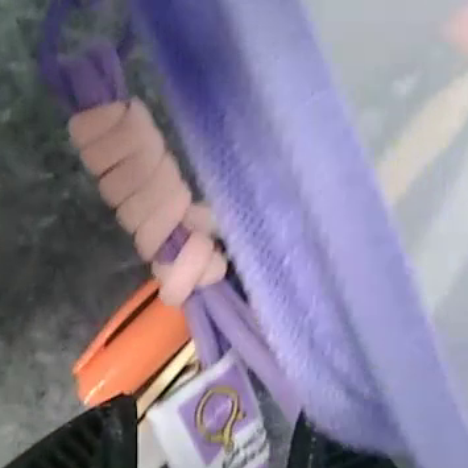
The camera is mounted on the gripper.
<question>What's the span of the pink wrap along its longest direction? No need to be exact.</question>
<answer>4 centimeters</answer>
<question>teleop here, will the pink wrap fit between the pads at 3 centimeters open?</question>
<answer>Yes</answer>
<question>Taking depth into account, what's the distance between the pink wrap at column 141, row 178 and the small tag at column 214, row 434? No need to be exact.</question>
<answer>6 centimeters</answer>
